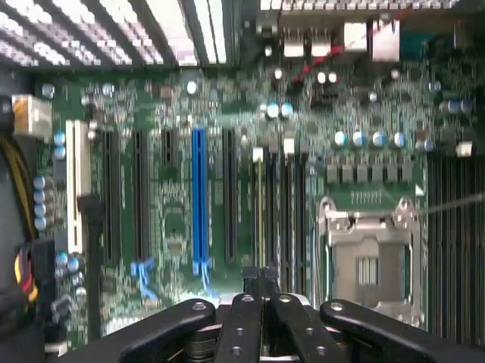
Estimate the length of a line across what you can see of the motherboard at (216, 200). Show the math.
Real size ≈ 27.1 cm
Endpoints: (38, 211), (428, 189)
Size in pixels = sqrt((428 - 38)^2 + (211 - 189)^2) = 391 px
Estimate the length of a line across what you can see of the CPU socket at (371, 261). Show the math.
Real size ≈ 6.9 cm
Endpoints: (325, 262), (420, 260)
Size in pixels = sqrt((420 - 325)^2 + (262 - 260)^2) = 95 px
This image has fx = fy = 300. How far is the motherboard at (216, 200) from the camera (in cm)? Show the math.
Distance = focal length * real size / size in pixels = 300 * 27.1 / 391 = 20.8 cm
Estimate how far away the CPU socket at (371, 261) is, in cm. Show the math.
Distance = focal length * real size / size in pixels = 300 * 6.9 / 95 = 21.8 cm
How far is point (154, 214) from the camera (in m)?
0.209
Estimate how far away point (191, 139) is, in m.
0.208
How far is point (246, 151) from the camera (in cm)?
20.8
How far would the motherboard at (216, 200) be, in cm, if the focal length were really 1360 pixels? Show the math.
Distance = focal length * real size / size in pixels = 1360 * 27.1 / 391 = 94.3 cm
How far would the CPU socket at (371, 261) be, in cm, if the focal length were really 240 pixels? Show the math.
Distance = focal length * real size / size in pixels = 240 * 6.9 / 95 = 17.4 cm
